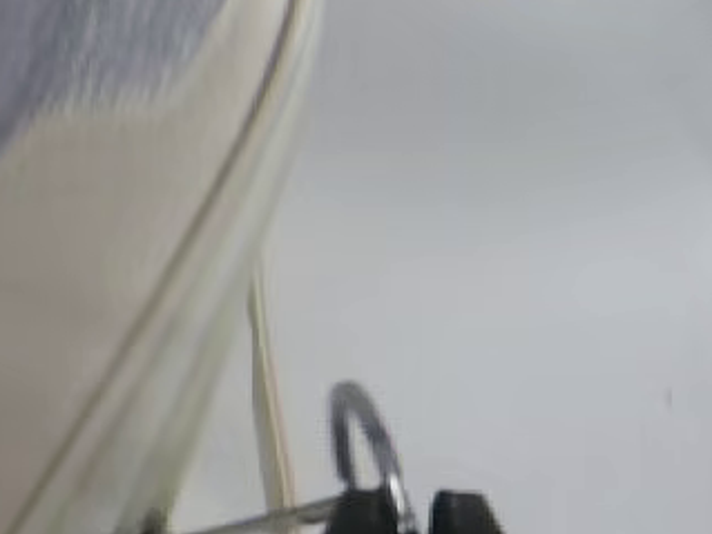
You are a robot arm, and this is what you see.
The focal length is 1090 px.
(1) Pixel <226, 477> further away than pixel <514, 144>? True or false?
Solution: false
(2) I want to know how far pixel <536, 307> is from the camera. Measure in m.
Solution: The camera depth at pixel <536, 307> is 0.317 m.
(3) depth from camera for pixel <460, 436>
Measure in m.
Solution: The estimated depth of pixel <460, 436> from the camera is 0.302 m.
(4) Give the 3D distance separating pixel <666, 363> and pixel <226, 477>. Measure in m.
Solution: Going straight from pixel <666, 363> to pixel <226, 477> covers 0.131 m.
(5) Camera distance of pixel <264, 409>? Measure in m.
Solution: In this image, the depth of pixel <264, 409> is roughly 0.292 m.
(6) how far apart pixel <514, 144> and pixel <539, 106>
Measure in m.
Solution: A straight line from pixel <514, 144> to pixel <539, 106> would be 0.016 m long.
